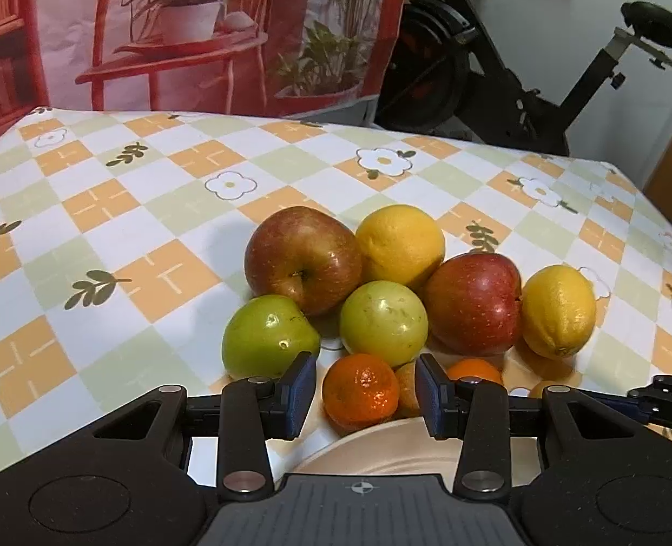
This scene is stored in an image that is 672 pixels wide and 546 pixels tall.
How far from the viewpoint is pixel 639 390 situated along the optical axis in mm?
178

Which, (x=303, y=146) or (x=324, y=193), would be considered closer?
(x=324, y=193)

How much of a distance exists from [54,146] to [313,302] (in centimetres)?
35.2

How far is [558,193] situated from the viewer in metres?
0.412

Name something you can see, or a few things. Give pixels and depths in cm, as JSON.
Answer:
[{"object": "exercise bike", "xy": [495, 90], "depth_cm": 109.5}]

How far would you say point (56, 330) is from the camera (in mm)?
205

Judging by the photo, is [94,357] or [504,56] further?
[504,56]

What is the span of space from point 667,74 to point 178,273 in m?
1.459

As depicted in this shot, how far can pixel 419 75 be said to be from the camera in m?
1.226

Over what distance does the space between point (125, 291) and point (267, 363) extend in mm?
120

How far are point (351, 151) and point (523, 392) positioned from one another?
282mm

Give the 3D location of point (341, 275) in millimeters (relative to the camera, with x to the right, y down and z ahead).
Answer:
(3, 1, 217)

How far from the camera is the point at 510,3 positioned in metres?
1.121

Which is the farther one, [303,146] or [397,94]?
[397,94]

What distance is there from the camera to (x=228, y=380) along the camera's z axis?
8.15 inches

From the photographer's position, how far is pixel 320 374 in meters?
0.219

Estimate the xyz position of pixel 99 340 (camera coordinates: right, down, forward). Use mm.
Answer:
(-141, 40, 208)

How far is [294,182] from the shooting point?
0.345 m
